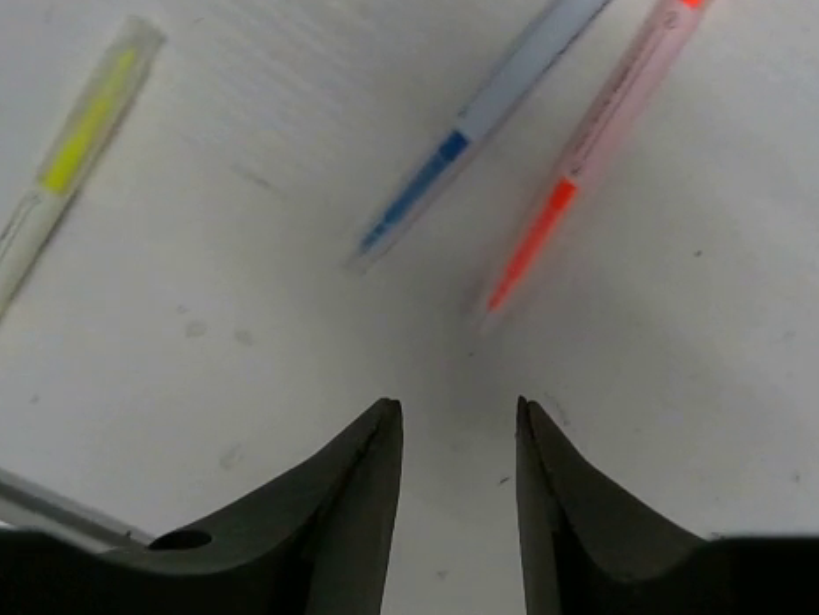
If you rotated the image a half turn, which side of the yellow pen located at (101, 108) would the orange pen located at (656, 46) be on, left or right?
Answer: left
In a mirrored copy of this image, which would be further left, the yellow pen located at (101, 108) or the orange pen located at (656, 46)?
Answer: the orange pen
